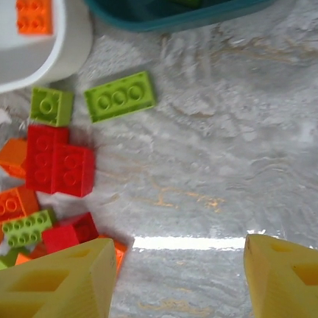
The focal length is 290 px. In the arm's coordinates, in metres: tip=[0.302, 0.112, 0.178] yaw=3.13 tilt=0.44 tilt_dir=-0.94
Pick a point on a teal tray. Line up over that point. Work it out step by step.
Teal tray: pixel (182, 16)
Going straight down, the gripper lands at: (228, 164)
Error right in the image ≈ -0.020 m
Error up in the image ≈ 0.105 m
Image right, in the arm's axes = (cos(yaw), sin(yaw)) = (cos(3.13), sin(3.13)) = (-1.000, 0.012)
Image up, in the arm's axes = (-sin(yaw), cos(yaw)) = (-0.012, -1.000)
Move = error right × image right + error up × image up = -0.020 × (-1.000, 0.012) + 0.105 × (-0.012, -1.000) = (0.019, -0.105) m
New position = tip + move = (0.302, 0.112) + (0.019, -0.105) = (0.321, 0.007) m
Distance to move = √(0.019² + (-0.105)²) = 0.107 m
Lined up to begin with (within 0.02 m)? 0.107 ≥ 0.02, so no
